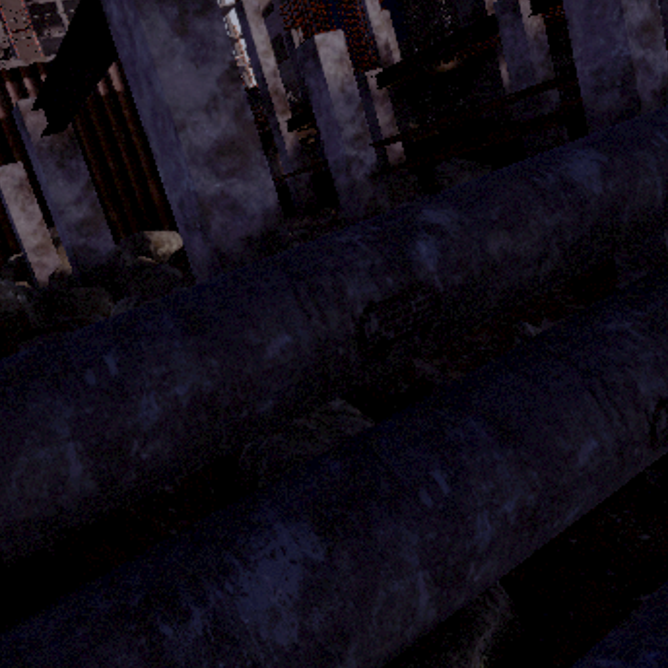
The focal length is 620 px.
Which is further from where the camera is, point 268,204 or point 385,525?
point 268,204

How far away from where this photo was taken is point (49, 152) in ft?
26.7

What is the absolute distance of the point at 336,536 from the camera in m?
1.91

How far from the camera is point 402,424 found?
91.2 inches

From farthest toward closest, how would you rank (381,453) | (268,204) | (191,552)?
(268,204) → (381,453) → (191,552)

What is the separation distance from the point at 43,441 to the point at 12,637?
559mm

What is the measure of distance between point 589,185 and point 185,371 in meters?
2.28

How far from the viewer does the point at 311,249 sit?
2641 mm

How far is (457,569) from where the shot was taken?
2.05m

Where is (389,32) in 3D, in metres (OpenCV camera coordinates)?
(2.40, -14.25, 29.74)

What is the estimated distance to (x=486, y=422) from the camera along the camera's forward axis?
90.5 inches

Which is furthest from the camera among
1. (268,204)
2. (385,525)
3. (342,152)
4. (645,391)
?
(342,152)

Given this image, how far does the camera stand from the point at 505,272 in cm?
296

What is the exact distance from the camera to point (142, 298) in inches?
212

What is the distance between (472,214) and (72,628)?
2303mm

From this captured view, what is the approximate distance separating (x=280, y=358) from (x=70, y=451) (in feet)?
2.68

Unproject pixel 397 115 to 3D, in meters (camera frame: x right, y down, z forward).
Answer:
(2.22, -8.29, 23.99)

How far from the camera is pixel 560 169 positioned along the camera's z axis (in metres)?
3.29

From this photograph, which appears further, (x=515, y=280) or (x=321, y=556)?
(x=515, y=280)

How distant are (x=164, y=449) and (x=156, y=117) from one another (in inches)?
120

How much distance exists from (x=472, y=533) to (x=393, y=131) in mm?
16838

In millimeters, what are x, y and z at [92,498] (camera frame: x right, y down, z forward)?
(-820, 552, 2002)

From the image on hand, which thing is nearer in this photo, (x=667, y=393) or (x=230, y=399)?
(x=230, y=399)
